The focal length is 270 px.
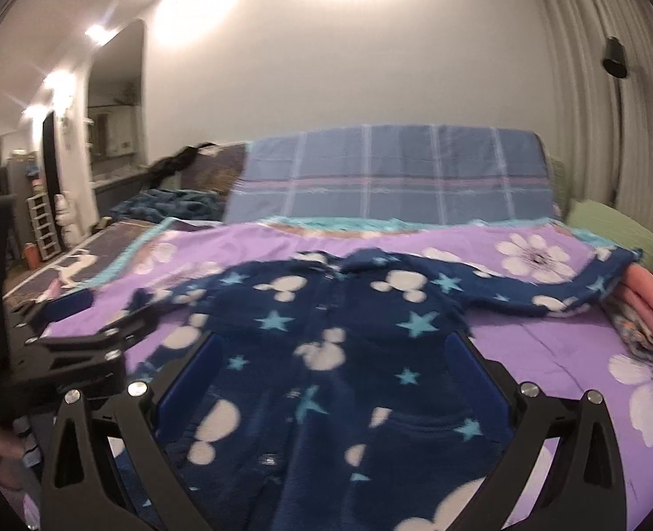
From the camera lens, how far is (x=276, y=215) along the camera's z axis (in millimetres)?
1059

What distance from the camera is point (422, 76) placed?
105.8cm

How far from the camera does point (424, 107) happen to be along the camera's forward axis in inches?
43.64

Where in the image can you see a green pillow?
[610, 226]

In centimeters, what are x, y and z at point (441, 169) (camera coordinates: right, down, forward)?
(48.8, -40.3, 102.5)

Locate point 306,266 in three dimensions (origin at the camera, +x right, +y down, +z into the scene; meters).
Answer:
(-0.038, 0.001, 0.520)

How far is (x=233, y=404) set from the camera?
251 mm

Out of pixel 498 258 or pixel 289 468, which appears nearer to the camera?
pixel 289 468

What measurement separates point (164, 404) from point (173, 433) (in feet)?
0.038

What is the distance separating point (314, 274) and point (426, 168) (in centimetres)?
81.9

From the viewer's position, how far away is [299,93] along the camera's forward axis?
122.2 centimetres

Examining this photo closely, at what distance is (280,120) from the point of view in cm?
129.3

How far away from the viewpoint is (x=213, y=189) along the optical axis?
1286 millimetres

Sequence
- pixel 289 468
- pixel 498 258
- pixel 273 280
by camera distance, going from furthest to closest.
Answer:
pixel 498 258 → pixel 273 280 → pixel 289 468

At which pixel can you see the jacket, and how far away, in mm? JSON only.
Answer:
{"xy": [333, 354], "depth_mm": 316}

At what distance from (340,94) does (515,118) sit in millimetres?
950

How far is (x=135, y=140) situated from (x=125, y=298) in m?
3.951

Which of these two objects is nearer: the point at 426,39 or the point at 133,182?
the point at 426,39

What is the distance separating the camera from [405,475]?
6.47 inches
